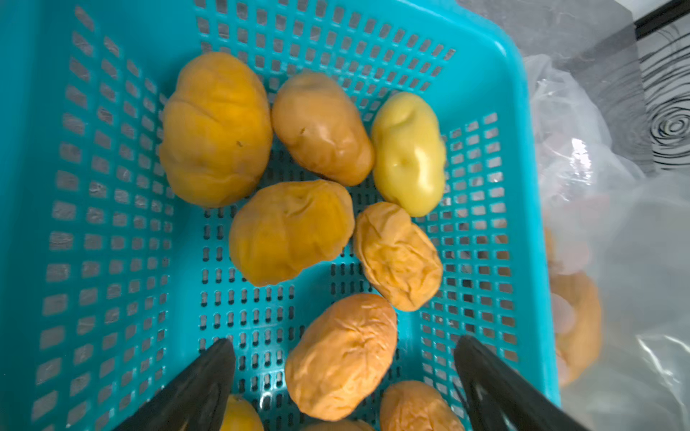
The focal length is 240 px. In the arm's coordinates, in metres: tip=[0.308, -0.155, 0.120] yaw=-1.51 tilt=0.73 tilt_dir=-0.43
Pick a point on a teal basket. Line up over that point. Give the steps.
Teal basket: at (123, 288)
Where the gripper would land: (290, 304)
Gap right in the image ≈ -0.094 m
Gap up in the image ≈ 0.021 m
Image right, in the arm's axes = (cos(yaw), sin(yaw)) = (cos(-1.51), sin(-1.51)) = (0.061, -0.998)
Image up, in the arm's axes = (-sin(yaw), cos(yaw)) = (0.998, 0.061)
Move = gap right × image right + gap up × image up = -0.094 × (0.061, -0.998) + 0.021 × (0.998, 0.061) = (0.015, 0.095) m
Goal = tip + move = (0.308, -0.155) + (0.015, 0.095) = (0.323, -0.060) m
Length of the move = √(0.015² + 0.095²) = 0.096 m
Lined up to begin with (within 0.02 m)? 0.096 ≥ 0.02, so no
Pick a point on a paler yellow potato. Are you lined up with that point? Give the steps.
Paler yellow potato: at (216, 115)
Where the gripper would land: (290, 304)
Gap right in the image ≈ -0.055 m
Gap up in the image ≈ 0.110 m
Image right, in the arm's axes = (cos(yaw), sin(yaw)) = (cos(-1.51), sin(-1.51)) = (0.061, -0.998)
Image up, in the arm's axes = (-sin(yaw), cos(yaw)) = (0.998, 0.061)
Move = gap right × image right + gap up × image up = -0.055 × (0.061, -0.998) + 0.110 × (0.998, 0.061) = (0.106, 0.062) m
Goal = tip + move = (0.308, -0.155) + (0.106, 0.062) = (0.414, -0.093) m
Length of the move = √(0.106² + 0.062²) = 0.123 m
Lined up (within 0.02 m)? 0.123 ≥ 0.02, so no
